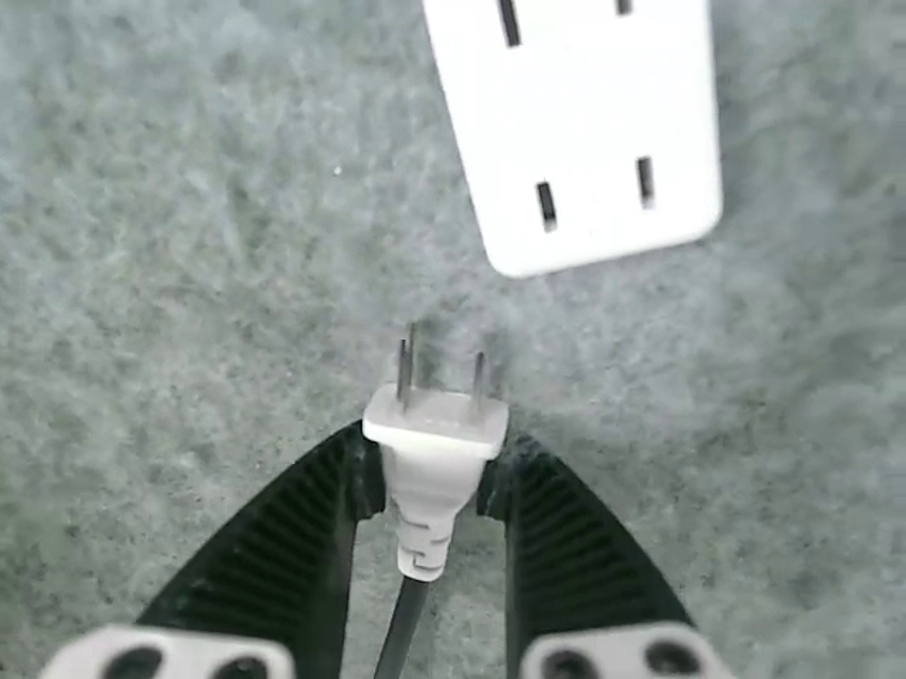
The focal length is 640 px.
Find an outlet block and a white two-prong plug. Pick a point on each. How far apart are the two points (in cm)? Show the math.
Outlet block: pixel (579, 128), depth ~ 7.4 cm
White two-prong plug: pixel (435, 426), depth ~ 10.9 cm
Gap across the image ~ 4.4 cm
Depth gap = 10.9 - 7.4 = 3.5 cm
Straight-line distance = sqrt(gap across the image**2 + depth gap**2) = sqrt(4.4**2 + 3.5**2) = 5.6 cm
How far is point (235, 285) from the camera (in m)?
0.109
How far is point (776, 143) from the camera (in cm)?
9.1
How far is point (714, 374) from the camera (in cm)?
10.9
